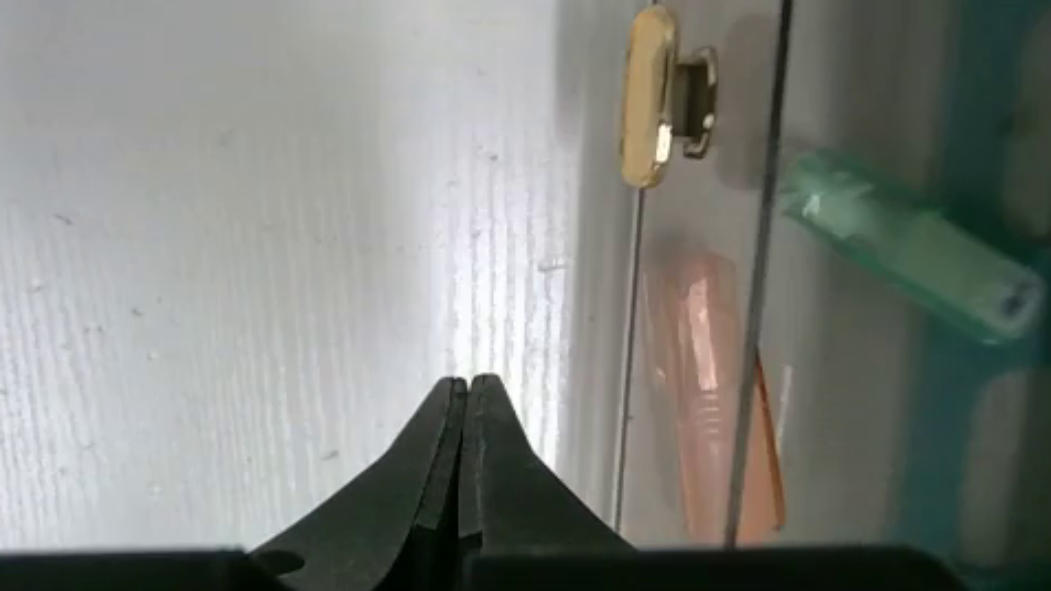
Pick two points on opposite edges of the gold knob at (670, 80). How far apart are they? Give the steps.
Physical size ≈ 3.2 cm
Opposite edges: (665, 168), (675, 14)
Size in the image = √((675 − 665)² + (168 − 14)²) = 154 px
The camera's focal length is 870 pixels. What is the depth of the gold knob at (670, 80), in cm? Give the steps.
Depth = focal length × physical size / size in the image = 870 × 3.2 / 154 = 18.1 cm
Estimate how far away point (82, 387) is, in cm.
22.6
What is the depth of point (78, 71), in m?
0.210
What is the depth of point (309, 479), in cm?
24.0
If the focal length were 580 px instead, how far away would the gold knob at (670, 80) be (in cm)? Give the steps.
Depth = focal length × physical size / size in the image = 580 × 3.2 / 154 = 12.1 cm
